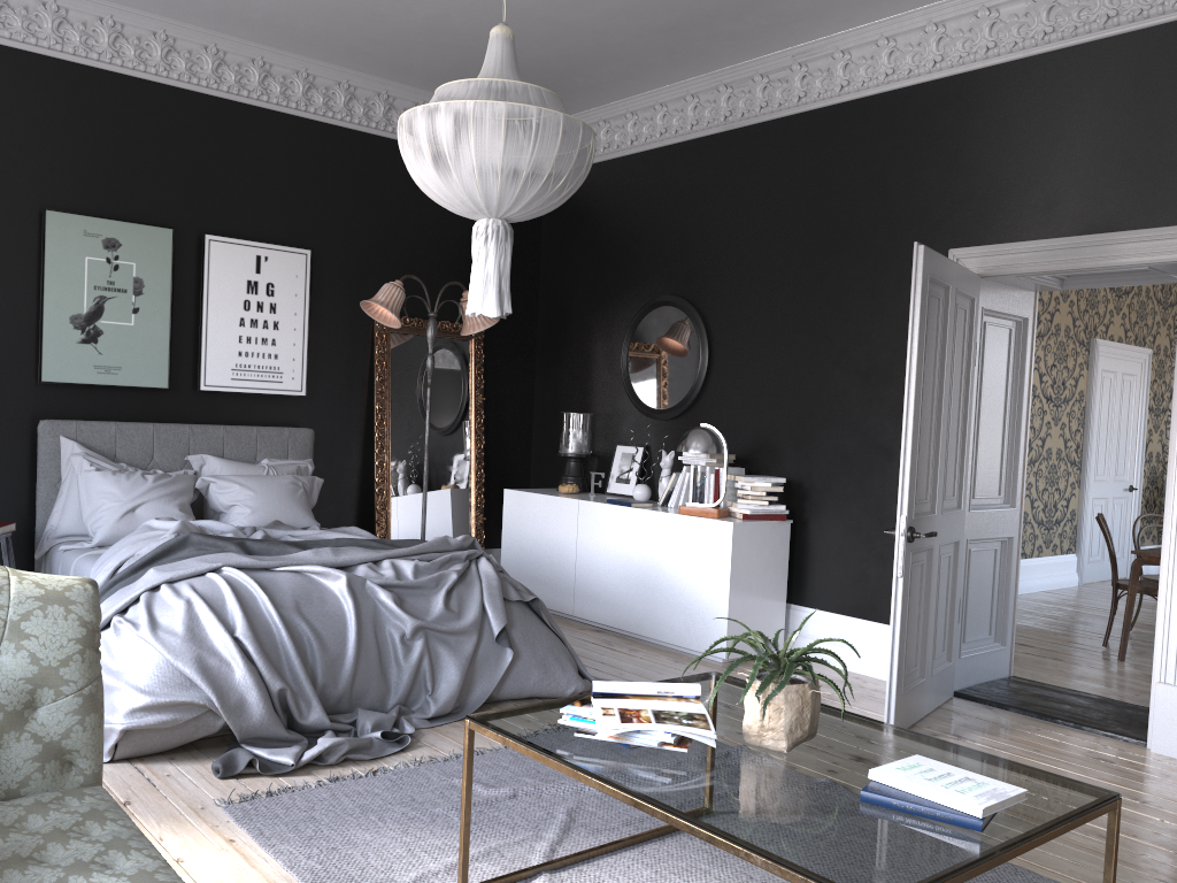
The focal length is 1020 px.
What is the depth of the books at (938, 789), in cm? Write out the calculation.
Edges: (868, 776), (1027, 792)
Real size: about 39.8 cm
Size in the image = sqrt((1027 - 868)^2 + (792 - 776)^2) = 160 px
Distance from the camera = focal length * real size / size in the image = 1020 * 39.8 / 160 = 253.7 cm
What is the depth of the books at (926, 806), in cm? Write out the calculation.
Edges: (861, 790), (989, 822)
Real size: about 32.5 cm
Size in the image = sqrt((989 - 861)^2 + (822 - 790)^2) = 132 px
Distance from the camera = focal length * real size / size in the image = 1020 * 32.5 / 132 = 251.1 cm
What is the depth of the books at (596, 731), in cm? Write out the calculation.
Edges: (558, 720), (668, 740)
Real size: about 32.4 cm
Size in the image = sqrt((668 - 558)^2 + (740 - 720)^2) = 112 px
Distance from the camera = focal length * real size / size in the image = 1020 * 32.4 / 112 = 295.1 cm
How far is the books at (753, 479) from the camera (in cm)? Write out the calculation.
Edges: (728, 478), (786, 481)
Real size: about 36.7 cm
Size in the image = sqrt((786 - 728)^2 + (481 - 478)^2) = 58 px
Distance from the camera = focal length * real size / size in the image = 1020 * 36.7 / 58 = 645.4 cm
